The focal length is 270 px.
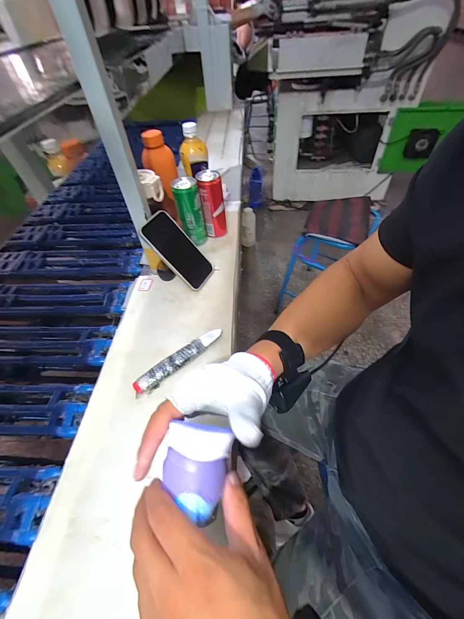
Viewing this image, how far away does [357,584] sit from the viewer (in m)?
0.380

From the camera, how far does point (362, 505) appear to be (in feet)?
1.101

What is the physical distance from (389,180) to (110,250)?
183.4cm

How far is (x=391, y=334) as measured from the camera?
1.238 metres

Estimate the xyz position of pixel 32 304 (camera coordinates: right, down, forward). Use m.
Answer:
(-0.489, -0.012, 0.673)

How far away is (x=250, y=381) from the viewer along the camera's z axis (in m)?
0.288

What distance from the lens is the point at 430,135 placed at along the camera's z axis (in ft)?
5.159

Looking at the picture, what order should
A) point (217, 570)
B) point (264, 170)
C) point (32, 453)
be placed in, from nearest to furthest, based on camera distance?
point (217, 570) → point (32, 453) → point (264, 170)

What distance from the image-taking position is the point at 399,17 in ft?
4.026

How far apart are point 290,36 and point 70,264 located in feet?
4.831

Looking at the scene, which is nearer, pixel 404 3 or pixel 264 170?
pixel 404 3

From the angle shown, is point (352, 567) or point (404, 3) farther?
point (404, 3)

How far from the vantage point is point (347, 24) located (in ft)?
4.097

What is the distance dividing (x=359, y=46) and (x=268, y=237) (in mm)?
978

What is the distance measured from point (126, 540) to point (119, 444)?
10.8 centimetres

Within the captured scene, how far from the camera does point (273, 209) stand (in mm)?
2022

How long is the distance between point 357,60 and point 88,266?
5.176 feet

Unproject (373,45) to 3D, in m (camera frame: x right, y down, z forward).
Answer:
(0.671, -1.248, 1.298)

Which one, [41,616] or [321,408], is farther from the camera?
[321,408]

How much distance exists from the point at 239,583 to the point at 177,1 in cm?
193.9

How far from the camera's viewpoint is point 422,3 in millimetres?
1195

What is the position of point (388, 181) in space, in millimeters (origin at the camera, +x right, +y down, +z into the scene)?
(1028, -838, 1802)

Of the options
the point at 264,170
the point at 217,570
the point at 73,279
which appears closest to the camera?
the point at 217,570
